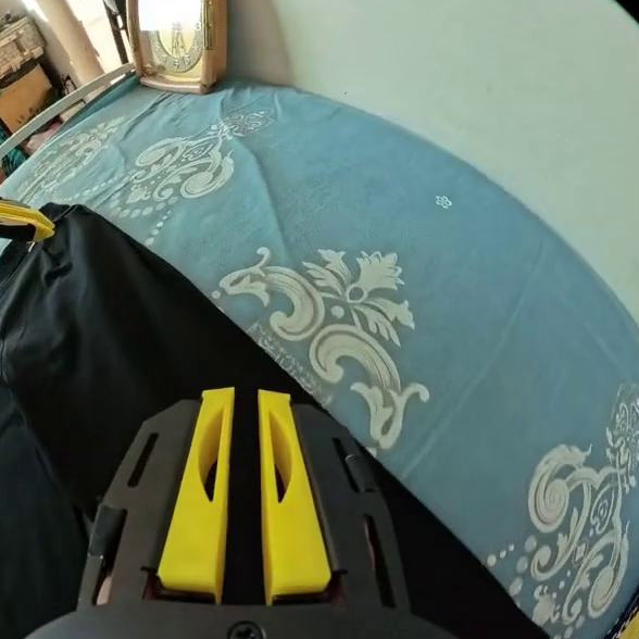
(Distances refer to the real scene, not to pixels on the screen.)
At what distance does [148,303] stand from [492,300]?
0.459 m

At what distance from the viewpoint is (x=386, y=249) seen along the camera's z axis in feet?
1.400

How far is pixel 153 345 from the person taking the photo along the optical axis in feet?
1.102

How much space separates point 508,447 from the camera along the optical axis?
305 mm

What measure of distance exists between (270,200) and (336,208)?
10.2 centimetres

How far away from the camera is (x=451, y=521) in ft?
0.868

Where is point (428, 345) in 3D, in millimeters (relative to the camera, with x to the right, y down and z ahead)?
(131, 25, 360)

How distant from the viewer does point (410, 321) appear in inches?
14.73

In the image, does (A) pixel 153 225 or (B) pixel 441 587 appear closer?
(B) pixel 441 587

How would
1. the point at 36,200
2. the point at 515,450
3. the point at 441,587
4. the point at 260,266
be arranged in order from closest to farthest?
1. the point at 441,587
2. the point at 515,450
3. the point at 260,266
4. the point at 36,200

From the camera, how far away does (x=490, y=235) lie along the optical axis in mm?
451

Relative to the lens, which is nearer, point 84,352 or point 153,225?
point 84,352

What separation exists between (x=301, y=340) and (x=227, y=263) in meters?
0.156

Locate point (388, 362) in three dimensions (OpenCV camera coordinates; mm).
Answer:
(79, 46, 348)

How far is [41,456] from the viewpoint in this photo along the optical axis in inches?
10.01

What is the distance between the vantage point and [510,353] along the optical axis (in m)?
0.360

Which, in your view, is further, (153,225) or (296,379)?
(153,225)

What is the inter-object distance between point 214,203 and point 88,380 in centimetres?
33.6

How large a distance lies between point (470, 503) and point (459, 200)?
0.443 m

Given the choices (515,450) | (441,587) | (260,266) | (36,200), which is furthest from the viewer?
(36,200)

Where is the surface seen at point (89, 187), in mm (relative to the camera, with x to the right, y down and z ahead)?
(-484, -338, 546)

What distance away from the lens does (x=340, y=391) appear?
0.330 metres

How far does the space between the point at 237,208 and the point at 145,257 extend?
161mm
